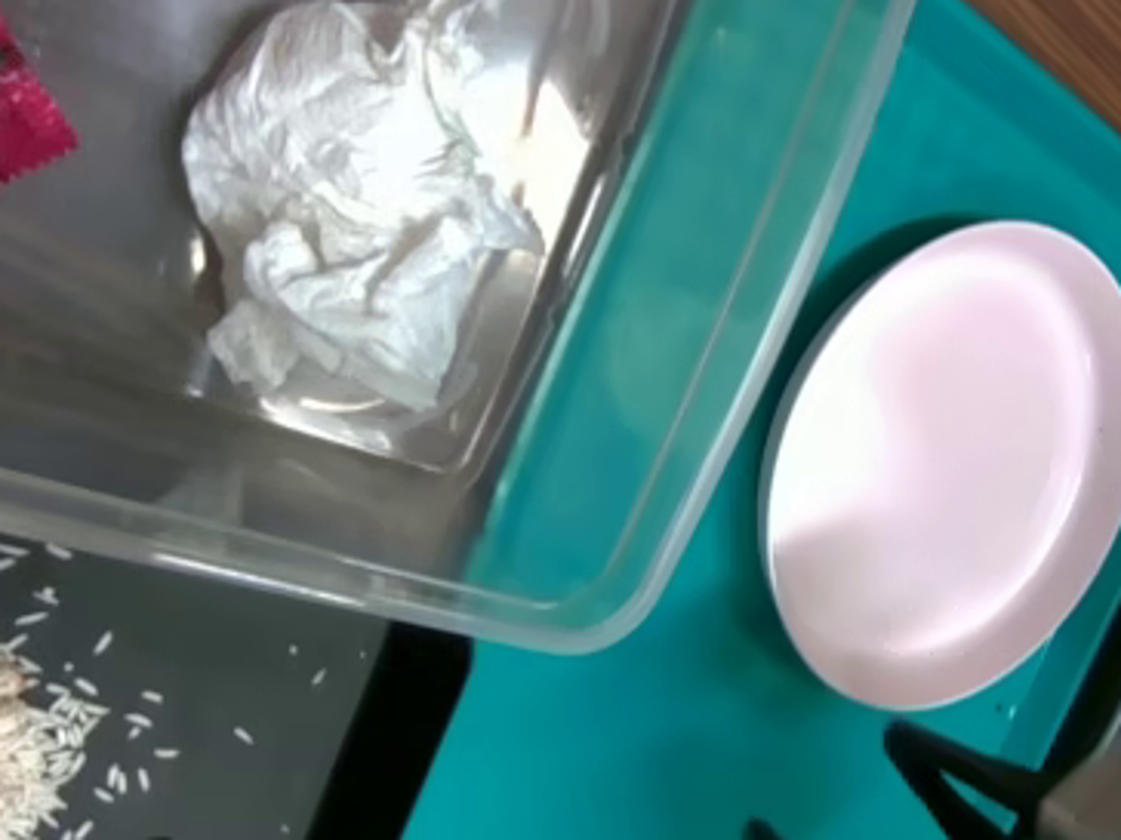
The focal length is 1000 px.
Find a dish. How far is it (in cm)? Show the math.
Position in the image: (950, 463)
Edge pixels: (815, 668), (1092, 253)
Span in pixels = √((1092 - 815)² + (668 - 253)²) = 499 px
True span ≈ 18.8 cm
Distance from the camera = focal length · true span / span in pixels = 1000 · 18.8 / 499 = 37.7 cm
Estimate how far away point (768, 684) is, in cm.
38.5
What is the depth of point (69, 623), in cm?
25.6
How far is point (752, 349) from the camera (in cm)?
21.2
